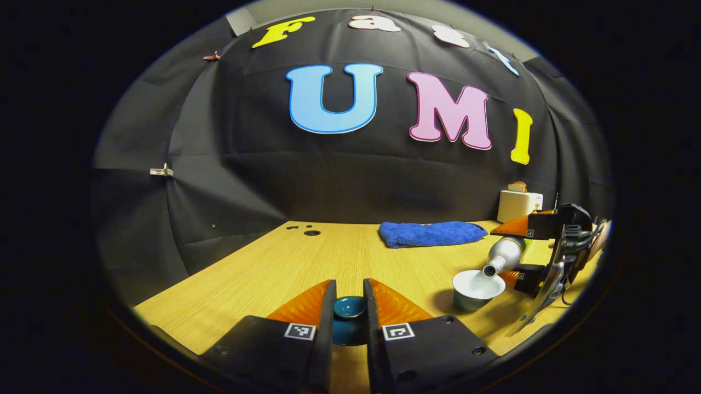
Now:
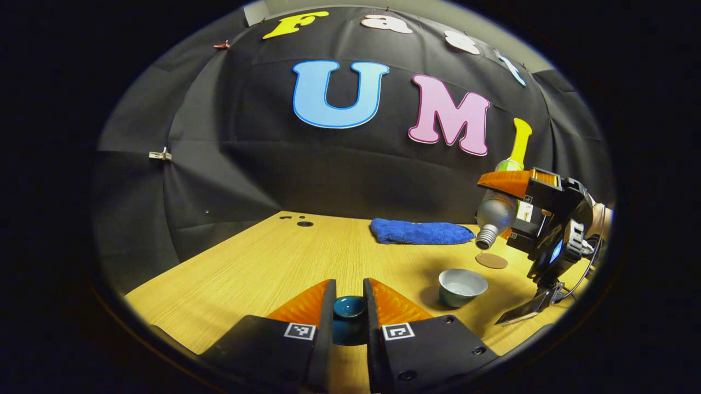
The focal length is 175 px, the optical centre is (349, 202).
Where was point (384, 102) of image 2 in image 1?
[381, 102]
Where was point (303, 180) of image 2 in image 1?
[307, 188]
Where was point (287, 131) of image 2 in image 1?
[286, 140]
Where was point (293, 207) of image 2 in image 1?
[299, 217]
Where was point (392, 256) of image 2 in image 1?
[403, 261]
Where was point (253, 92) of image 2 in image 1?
[249, 103]
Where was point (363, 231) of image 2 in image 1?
[372, 236]
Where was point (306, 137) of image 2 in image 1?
[307, 145]
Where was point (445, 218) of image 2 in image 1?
[455, 216]
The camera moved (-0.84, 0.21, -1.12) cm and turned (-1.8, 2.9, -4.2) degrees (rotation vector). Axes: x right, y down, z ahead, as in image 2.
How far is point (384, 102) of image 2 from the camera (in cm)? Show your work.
Match in image 1: (381, 102)
Lens distortion: too large to triangulate
Depth by eye: about 50.6 cm
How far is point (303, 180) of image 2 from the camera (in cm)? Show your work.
Match in image 1: (307, 188)
Lens distortion: small
With the camera's turn undone = (307, 188) rotated by (1.8, -2.9, 4.2) degrees = (299, 179)
Shift in x = 299 - 303 = -4 px, too small to triangulate
Depth by eye: about 61.6 cm
